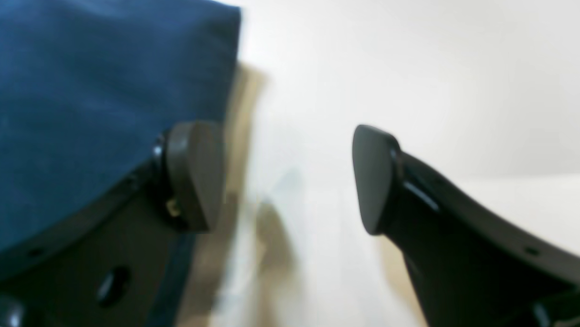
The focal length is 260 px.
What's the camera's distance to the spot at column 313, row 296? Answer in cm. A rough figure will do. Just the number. 15
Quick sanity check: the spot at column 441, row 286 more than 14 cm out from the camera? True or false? False.
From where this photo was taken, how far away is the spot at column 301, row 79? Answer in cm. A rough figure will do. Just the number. 16
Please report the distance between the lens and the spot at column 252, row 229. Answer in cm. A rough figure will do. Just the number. 15
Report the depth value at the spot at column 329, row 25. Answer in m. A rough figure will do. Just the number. 0.16
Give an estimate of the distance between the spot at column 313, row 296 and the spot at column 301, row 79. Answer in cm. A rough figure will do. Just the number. 13
